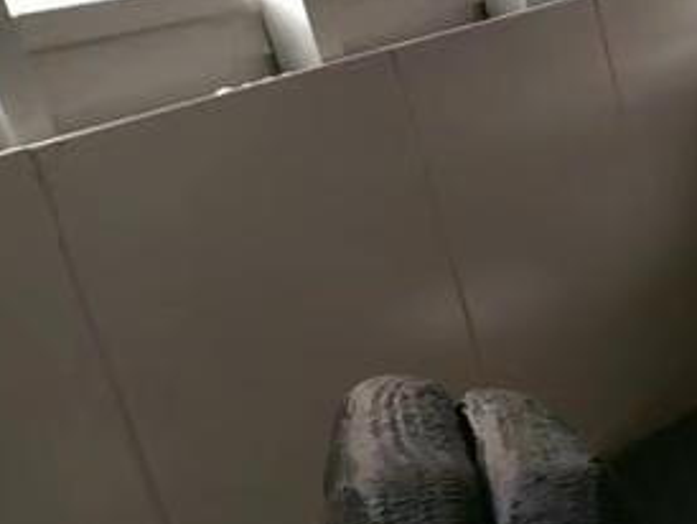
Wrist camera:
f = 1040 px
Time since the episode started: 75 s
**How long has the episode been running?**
75 seconds

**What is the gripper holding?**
It doesn't appear to be holding anything.

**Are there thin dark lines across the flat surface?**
Yes, a few thin dark lines run across it.

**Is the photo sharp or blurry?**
It's rather blurry, with little fine detail.

**How far is the spot at 438,331 from where the picture was taken? (Unit: inches) Roughly is fine. Answer in JSON.**
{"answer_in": 19}

